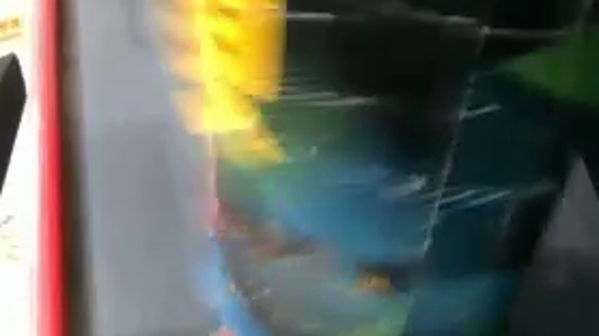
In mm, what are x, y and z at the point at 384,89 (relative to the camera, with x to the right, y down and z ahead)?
(10, -9, 82)

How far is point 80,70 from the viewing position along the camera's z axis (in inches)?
9.90

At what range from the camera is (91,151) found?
0.229 meters

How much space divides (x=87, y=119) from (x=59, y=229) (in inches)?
1.74

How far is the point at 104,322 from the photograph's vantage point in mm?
197

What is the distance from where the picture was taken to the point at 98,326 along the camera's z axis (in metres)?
0.196

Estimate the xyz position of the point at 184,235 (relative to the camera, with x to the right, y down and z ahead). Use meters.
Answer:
(-0.035, 0.020, 0.213)

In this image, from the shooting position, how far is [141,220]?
21.5 centimetres

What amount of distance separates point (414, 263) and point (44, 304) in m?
0.129

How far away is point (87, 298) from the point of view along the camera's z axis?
20.0cm

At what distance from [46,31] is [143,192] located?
83mm

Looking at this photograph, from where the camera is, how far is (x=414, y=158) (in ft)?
0.292

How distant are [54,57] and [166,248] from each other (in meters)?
0.092

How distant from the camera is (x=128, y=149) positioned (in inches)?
9.08

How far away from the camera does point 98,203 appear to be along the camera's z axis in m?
0.218

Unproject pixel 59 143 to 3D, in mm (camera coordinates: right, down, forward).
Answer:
(-81, -8, 231)
